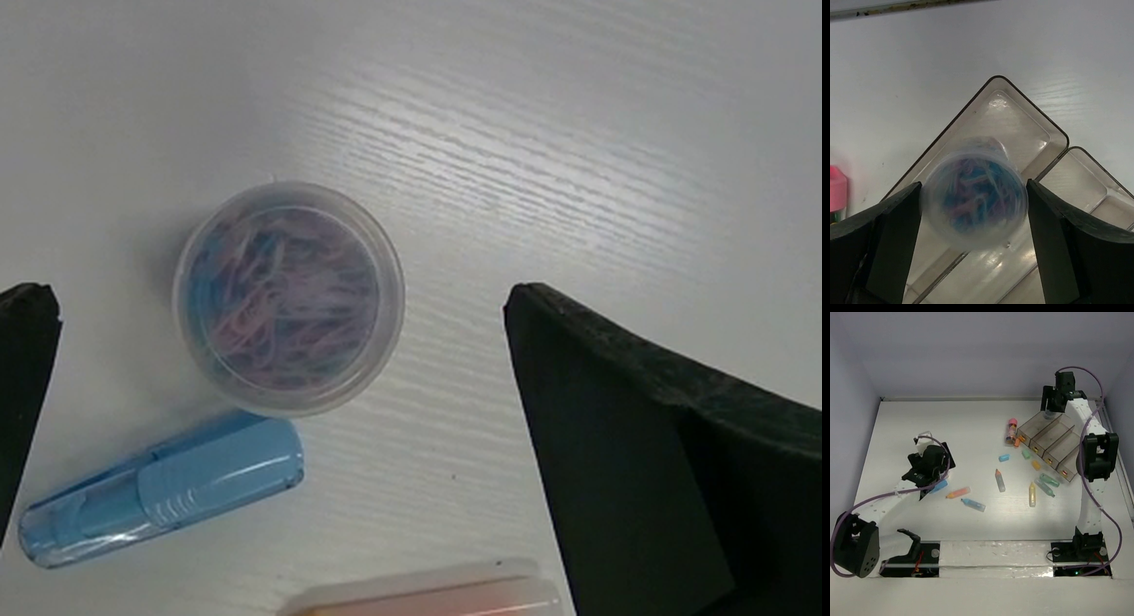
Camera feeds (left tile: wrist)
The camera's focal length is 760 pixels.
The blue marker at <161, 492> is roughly 2.4 cm across.
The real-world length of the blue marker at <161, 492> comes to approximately 8.6 cm.
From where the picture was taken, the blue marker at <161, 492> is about 21.9 cm away.
